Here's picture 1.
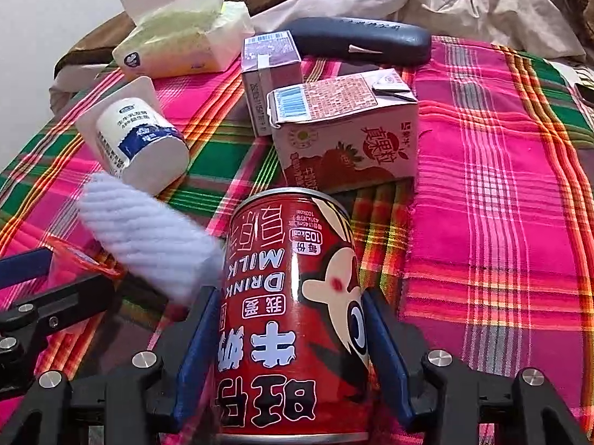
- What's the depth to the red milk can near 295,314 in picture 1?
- 90mm.
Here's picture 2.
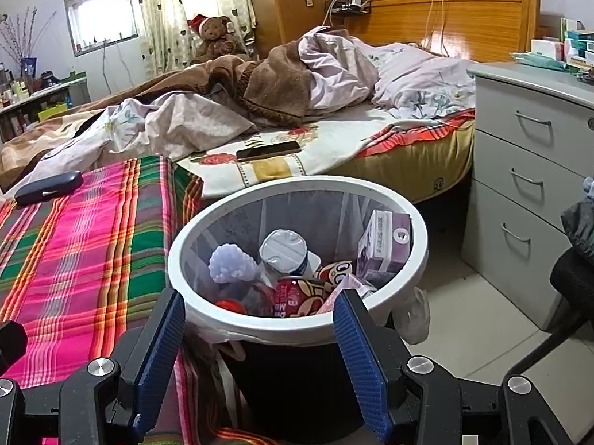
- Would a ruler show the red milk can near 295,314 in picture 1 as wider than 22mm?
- Yes.
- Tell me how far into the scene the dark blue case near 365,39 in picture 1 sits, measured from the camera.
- 255mm from the camera.
